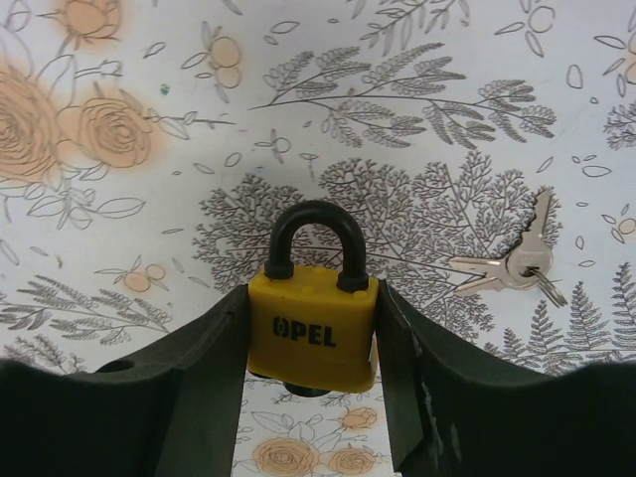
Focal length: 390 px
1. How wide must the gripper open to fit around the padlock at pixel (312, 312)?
I'd put it at 4 cm.
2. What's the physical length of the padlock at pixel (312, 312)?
About 6 cm, I think.
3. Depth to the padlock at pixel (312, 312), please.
Around 13 cm.
